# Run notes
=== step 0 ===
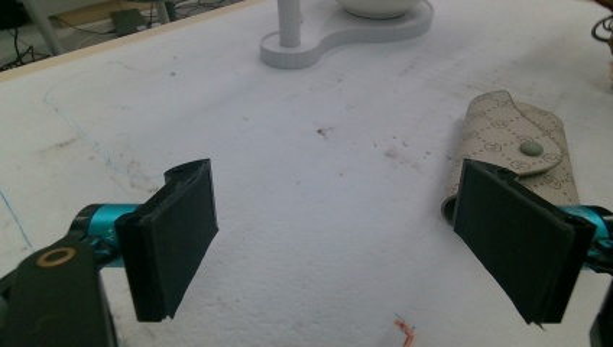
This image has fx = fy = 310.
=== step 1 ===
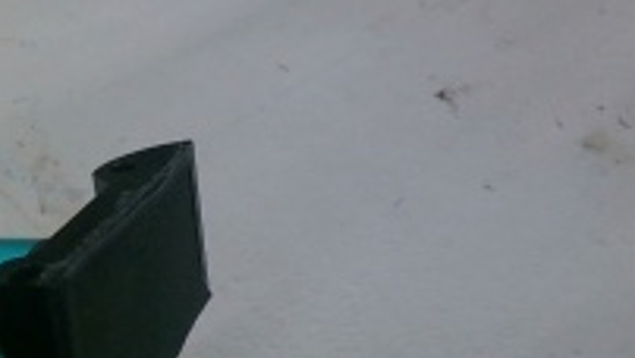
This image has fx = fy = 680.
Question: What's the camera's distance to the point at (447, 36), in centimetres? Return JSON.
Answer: {"value_cm": 25.1}

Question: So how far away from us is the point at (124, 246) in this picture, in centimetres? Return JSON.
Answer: {"value_cm": 8.2}

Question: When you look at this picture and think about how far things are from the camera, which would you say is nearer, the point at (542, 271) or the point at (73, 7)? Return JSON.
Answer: {"value": "point at (542, 271)"}

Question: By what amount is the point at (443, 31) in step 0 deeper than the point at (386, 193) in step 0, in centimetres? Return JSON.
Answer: {"value_cm": 18.1}

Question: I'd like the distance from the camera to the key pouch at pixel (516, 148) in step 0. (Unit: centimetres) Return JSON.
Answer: {"value_cm": 16.7}

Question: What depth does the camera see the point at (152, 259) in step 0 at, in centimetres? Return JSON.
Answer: {"value_cm": 6.7}

